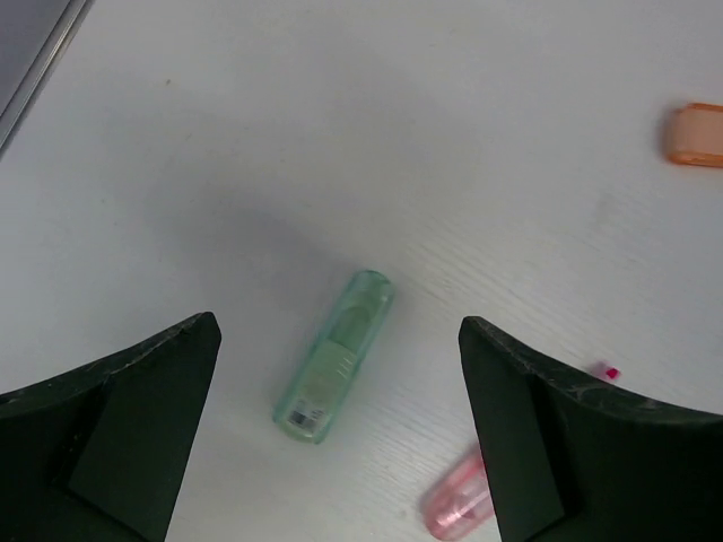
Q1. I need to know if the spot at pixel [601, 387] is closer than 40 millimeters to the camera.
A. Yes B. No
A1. B

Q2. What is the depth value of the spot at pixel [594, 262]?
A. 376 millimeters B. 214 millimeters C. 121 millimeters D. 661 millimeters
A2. B

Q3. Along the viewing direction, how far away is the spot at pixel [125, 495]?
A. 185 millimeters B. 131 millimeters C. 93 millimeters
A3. C

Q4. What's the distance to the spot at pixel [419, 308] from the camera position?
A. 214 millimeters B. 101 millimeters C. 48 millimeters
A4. A

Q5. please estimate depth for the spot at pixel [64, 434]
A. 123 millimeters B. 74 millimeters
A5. B

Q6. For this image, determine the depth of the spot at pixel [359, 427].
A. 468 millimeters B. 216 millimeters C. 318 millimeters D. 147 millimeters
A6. B

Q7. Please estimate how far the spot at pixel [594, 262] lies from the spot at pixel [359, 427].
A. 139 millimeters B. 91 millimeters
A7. A

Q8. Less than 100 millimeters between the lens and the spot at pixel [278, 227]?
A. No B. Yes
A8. A

